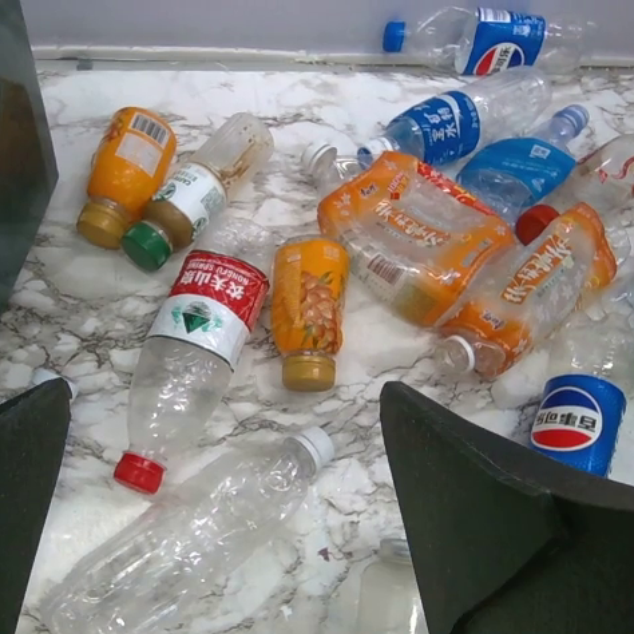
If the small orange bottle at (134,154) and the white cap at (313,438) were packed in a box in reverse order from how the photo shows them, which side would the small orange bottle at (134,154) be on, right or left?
right
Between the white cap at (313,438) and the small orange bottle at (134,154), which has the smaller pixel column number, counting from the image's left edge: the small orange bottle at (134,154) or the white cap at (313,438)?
the small orange bottle
